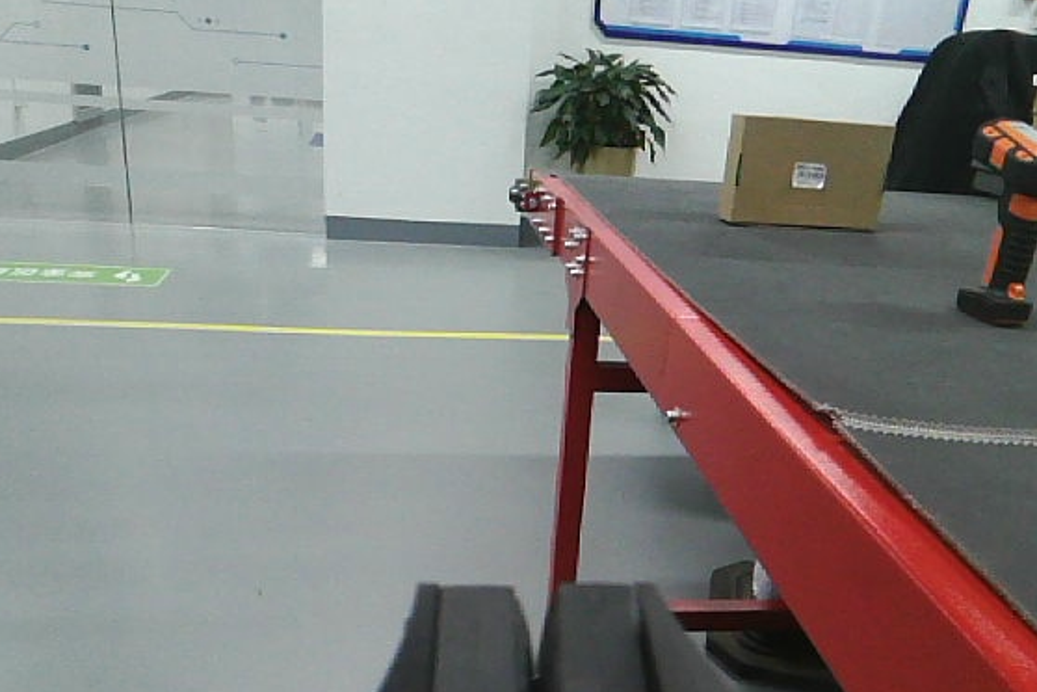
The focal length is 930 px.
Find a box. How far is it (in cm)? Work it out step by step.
Position in the image: (798, 172)
Opposite edges: (726, 167), (884, 180)
Apparent span = sqrt((884 - 726)^2 + (180 - 167)^2) = 159 px
Physical span ≈ 22.6 cm
Distance from the camera = focal length * physical span / apparent span = 930 * 22.6 / 159 = 132.2 cm
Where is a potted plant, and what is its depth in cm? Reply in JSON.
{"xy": [606, 101], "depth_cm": 419.6}
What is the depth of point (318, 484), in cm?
213.9
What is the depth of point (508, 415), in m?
2.601
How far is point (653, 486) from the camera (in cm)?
226.8
